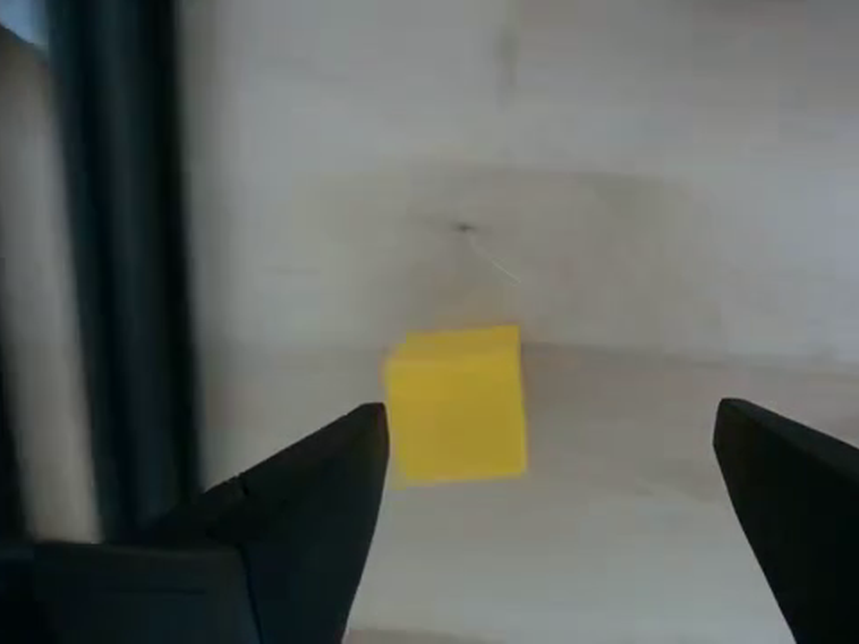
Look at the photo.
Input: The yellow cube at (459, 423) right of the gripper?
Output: no
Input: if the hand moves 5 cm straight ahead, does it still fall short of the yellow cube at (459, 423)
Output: no
